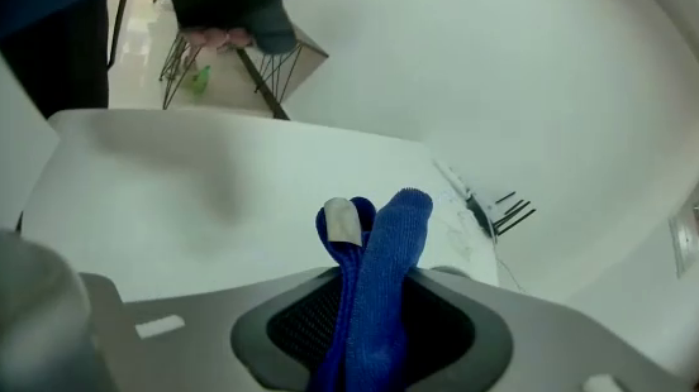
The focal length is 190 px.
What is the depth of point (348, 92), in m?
1.204
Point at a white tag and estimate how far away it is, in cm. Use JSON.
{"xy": [341, 221], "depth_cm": 10.4}
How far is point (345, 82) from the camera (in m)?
1.206
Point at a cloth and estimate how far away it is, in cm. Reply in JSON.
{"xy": [384, 262], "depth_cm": 8.6}
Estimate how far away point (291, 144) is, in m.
0.290
